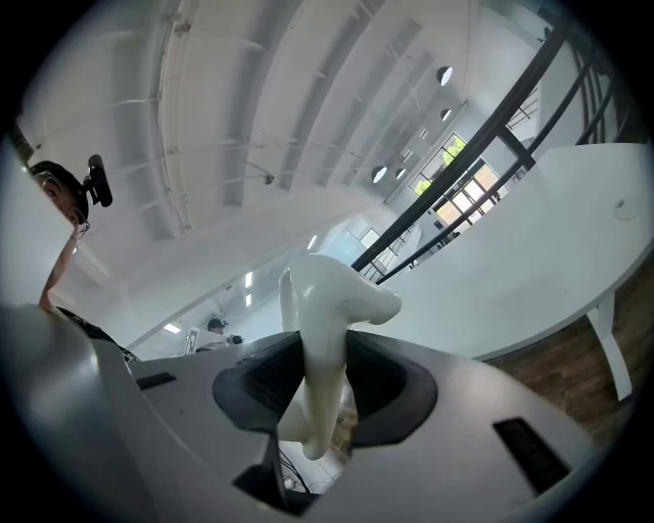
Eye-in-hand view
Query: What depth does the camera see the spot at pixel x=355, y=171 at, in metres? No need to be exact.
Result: 6.13 m
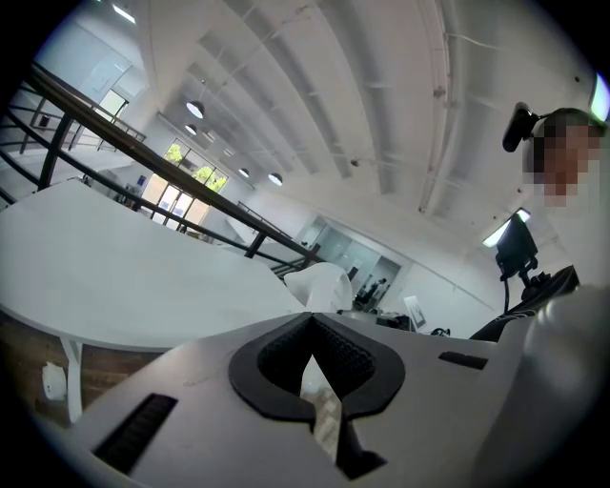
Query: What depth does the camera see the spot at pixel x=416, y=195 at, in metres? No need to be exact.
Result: 3.71 m
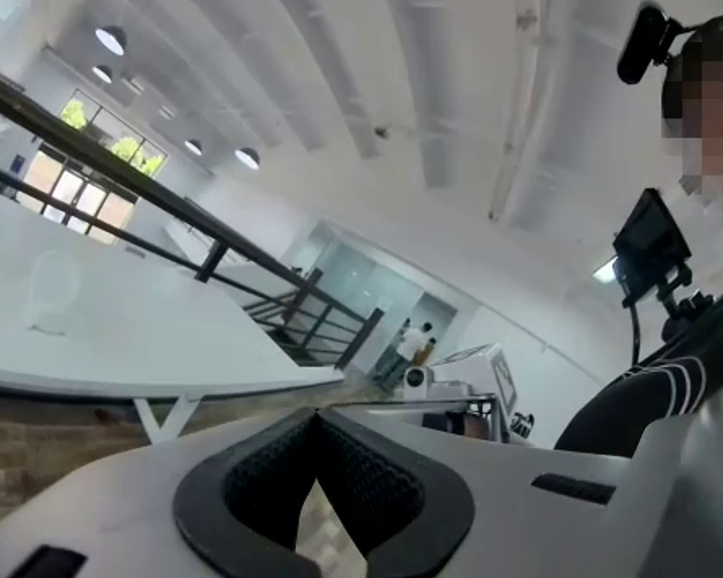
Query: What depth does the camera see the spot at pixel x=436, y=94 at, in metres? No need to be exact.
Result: 3.06 m
